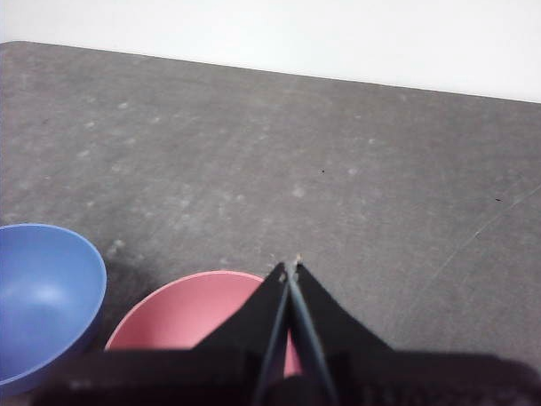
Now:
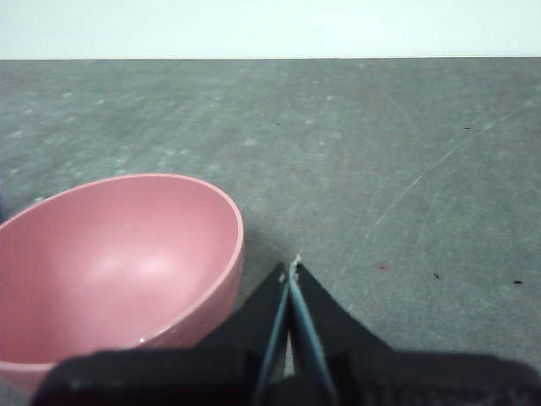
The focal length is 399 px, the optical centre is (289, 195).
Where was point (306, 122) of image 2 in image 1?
[350, 171]
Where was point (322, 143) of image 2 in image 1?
[363, 202]
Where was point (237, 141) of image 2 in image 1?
[287, 190]
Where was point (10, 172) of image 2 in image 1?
[87, 205]
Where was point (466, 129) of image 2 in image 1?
[497, 201]
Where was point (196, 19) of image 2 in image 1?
[246, 32]
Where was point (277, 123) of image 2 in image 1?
[323, 171]
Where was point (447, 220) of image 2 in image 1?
[471, 312]
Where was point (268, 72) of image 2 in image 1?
[313, 96]
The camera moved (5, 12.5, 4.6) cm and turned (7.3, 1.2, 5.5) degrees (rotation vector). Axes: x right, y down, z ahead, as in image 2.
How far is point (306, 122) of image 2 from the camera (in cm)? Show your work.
In image 1: (350, 171)
Lens distortion: small
With the camera's turn undone = (350, 171) rotated by (-7.3, -1.2, -5.5) degrees = (341, 217)
Parallax in y = 217 - 122 = 95 px
Pixels from centre = 217 - 195 = 22 px
Depth = (focal length * move down - pixels from centre * move ahead) / parallax = (399 * 12.5 - 22 * 4.6) / 95 = (4987.5 - 101.2) / 95 = 4886.3 / 95 = 51.4 cm
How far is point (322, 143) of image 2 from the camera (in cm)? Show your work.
In image 1: (363, 202)
Lens distortion: small
With the camera's turn undone = (363, 202) rotated by (-7.3, -1.2, -5.5) degrees = (358, 246)
Parallax in y = 246 - 143 = 103 px
Pixels from centre = 246 - 195 = 51 px
Depth = (focal length * move down - pixels from centre * move ahead) / parallax = (399 * 12.5 - 51 * 4.6) / 103 = (4987.5 - 234.6) / 103 = 4752.9 / 103 = 46.1 cm
